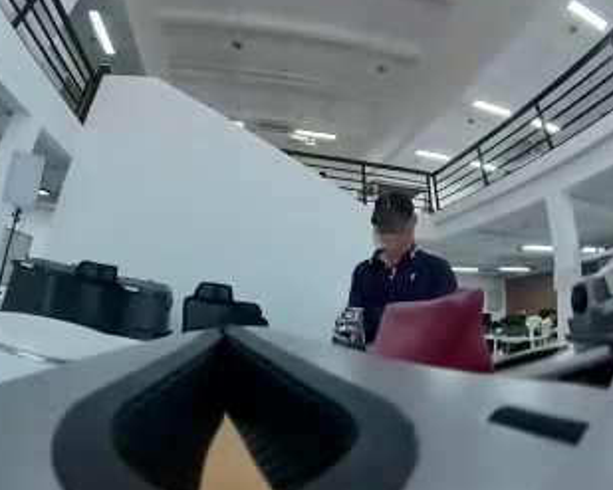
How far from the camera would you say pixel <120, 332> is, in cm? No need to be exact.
Approx. 198cm
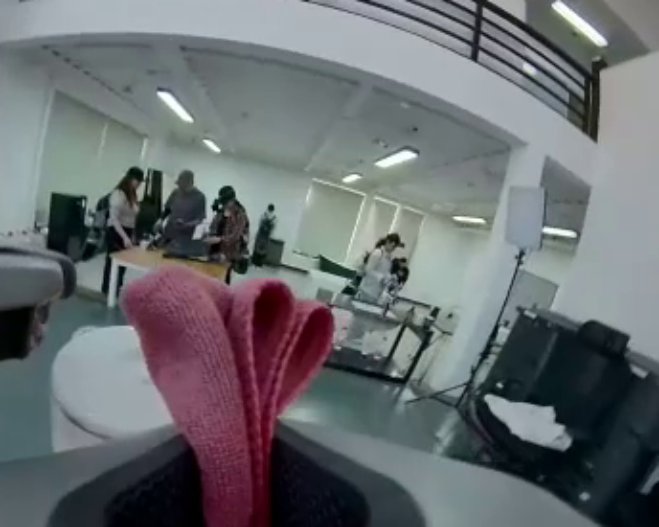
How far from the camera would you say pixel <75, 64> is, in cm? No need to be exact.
Approx. 251cm
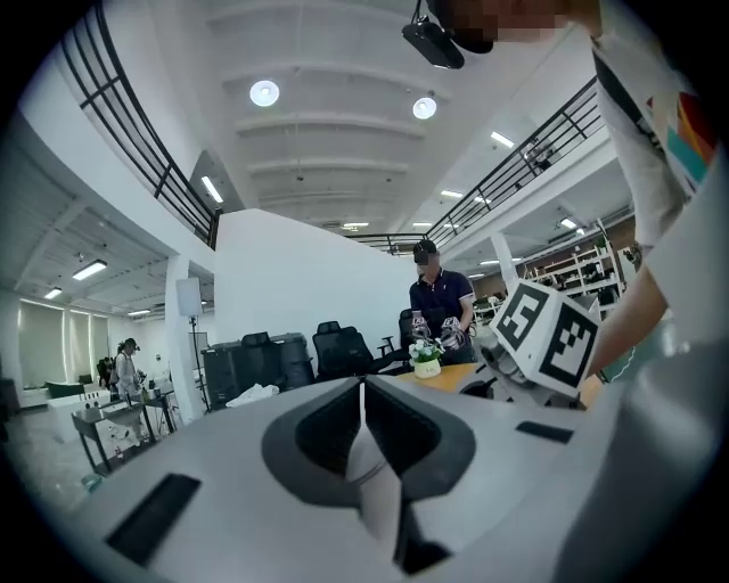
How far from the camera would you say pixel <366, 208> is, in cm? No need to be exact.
Approx. 776cm
